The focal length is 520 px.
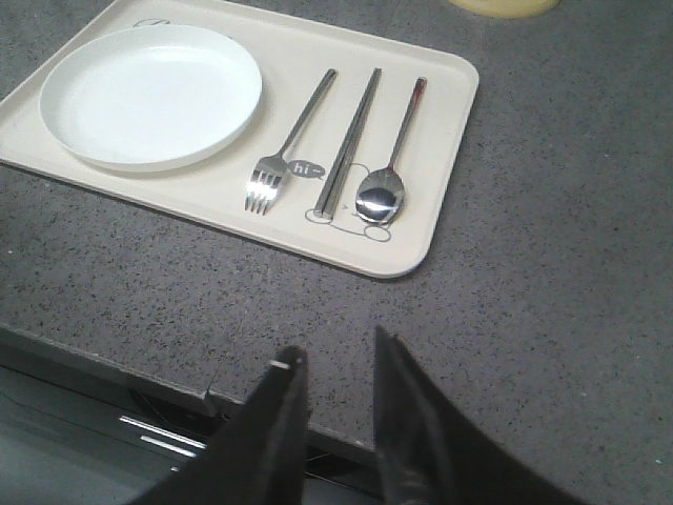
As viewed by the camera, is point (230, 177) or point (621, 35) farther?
point (621, 35)

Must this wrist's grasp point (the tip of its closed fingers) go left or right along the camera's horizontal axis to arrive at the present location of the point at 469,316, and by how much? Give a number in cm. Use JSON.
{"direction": "right", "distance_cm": 8.9}

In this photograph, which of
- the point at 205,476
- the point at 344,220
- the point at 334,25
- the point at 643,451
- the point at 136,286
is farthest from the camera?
the point at 334,25

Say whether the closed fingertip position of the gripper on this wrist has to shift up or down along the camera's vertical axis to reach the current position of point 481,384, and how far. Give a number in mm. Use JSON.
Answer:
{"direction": "down", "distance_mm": 57}

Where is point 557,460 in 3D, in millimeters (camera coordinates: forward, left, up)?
(297, -128, -125)

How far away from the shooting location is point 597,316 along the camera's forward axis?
352 millimetres

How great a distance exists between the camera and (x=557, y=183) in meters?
0.421

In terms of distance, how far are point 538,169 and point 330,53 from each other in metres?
0.229

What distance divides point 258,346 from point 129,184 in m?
0.173

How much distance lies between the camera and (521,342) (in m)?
0.339

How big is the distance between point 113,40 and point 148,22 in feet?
0.205

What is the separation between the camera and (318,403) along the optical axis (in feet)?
1.022

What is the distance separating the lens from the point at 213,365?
0.324 m

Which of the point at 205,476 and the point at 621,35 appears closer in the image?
the point at 205,476

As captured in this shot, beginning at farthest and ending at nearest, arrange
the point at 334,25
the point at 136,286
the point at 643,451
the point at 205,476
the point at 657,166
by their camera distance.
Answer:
the point at 334,25
the point at 657,166
the point at 136,286
the point at 643,451
the point at 205,476

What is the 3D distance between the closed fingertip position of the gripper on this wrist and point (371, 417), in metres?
0.206

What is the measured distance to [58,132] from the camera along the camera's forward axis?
42.2 centimetres

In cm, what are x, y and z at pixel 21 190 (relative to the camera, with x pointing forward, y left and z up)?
(40.3, 24.0, 3.8)

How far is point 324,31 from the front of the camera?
522 mm

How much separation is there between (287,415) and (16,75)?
1.716 feet

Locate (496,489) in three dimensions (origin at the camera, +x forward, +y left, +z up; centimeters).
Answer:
(6.2, -2.0, -3.0)

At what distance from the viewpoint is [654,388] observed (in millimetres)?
323

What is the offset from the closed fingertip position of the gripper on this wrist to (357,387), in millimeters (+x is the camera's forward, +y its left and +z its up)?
(201, -12, -58)

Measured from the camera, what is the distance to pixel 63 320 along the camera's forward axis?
0.340 meters

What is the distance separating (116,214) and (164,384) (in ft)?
0.475

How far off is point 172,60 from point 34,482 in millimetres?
883
